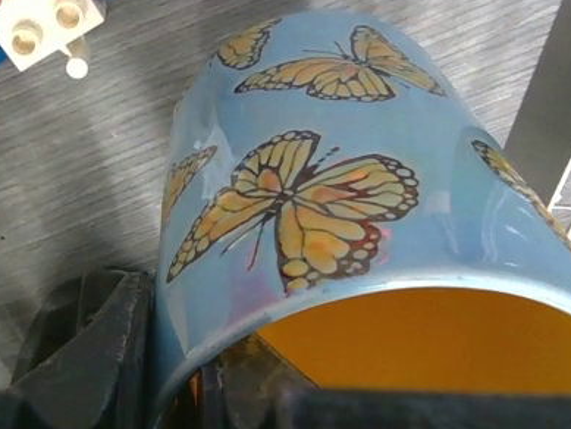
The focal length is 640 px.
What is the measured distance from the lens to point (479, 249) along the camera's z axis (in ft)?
0.312

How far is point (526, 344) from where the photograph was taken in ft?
0.461

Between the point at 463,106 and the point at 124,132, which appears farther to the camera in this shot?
the point at 124,132

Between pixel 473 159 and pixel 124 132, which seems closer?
pixel 473 159

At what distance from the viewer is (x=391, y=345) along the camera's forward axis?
0.534 ft

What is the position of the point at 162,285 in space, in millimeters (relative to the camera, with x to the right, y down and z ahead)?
(-23, 13, 115)

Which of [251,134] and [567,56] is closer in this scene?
[251,134]

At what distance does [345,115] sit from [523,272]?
0.147ft

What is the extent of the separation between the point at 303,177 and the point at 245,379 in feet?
0.125

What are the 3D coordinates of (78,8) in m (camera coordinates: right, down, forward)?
(-0.060, -0.060, 0.177)

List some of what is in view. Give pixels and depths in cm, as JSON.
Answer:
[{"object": "blue butterfly mug", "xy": [336, 206], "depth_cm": 10.1}]

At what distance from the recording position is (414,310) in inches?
6.49

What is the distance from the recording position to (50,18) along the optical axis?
0.180 metres

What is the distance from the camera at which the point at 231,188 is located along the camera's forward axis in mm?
114

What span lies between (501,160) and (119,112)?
0.496 feet

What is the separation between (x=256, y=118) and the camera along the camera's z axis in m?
0.128

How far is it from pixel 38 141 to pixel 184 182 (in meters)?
0.128

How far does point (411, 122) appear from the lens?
0.121 m
